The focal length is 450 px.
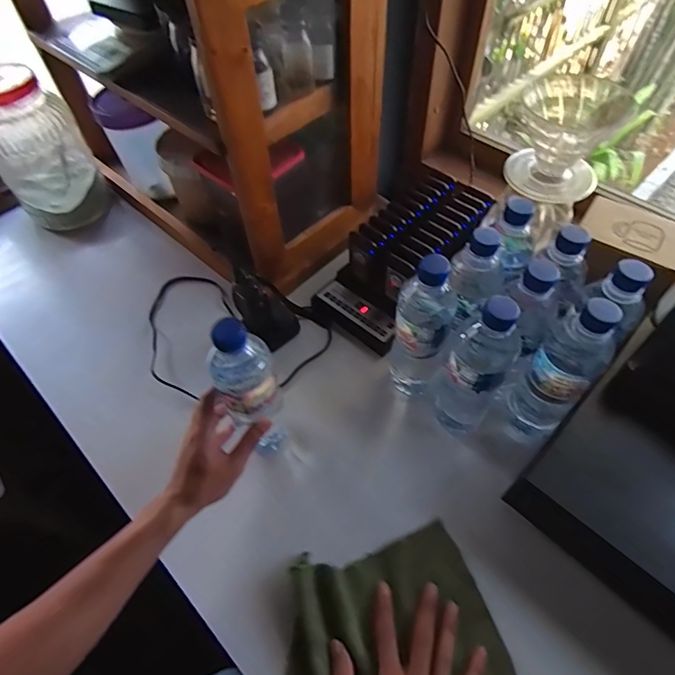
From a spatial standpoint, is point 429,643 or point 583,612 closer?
point 429,643

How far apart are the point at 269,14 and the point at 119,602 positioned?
2.071ft

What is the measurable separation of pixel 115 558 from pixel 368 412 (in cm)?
32.5

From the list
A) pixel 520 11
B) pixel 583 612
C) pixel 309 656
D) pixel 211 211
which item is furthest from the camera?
pixel 520 11

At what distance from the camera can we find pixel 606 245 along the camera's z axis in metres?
0.51

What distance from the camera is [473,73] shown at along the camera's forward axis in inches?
29.11

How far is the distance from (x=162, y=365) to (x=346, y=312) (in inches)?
10.89

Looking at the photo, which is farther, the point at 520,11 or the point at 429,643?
the point at 520,11

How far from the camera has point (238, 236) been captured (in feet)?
2.38

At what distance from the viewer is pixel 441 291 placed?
469 mm

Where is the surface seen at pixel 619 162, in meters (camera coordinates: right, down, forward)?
(1.331, -0.828, 2.119)

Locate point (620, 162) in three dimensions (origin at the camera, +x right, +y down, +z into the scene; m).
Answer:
(1.335, -0.825, 2.120)

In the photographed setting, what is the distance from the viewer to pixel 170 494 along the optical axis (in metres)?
0.46

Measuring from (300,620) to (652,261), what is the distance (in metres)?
0.53

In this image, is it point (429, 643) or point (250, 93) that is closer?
point (429, 643)

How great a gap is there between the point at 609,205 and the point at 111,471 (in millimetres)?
868

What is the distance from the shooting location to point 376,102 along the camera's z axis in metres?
0.65

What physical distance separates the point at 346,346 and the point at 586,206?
1.173 feet

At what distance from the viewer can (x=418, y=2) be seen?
0.65 m

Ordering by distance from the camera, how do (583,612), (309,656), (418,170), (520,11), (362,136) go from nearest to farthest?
(309,656)
(583,612)
(362,136)
(418,170)
(520,11)

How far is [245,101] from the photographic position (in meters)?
0.49

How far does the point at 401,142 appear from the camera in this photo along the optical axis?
808mm

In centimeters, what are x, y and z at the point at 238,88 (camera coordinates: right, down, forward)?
(-10.5, -26.2, 47.3)
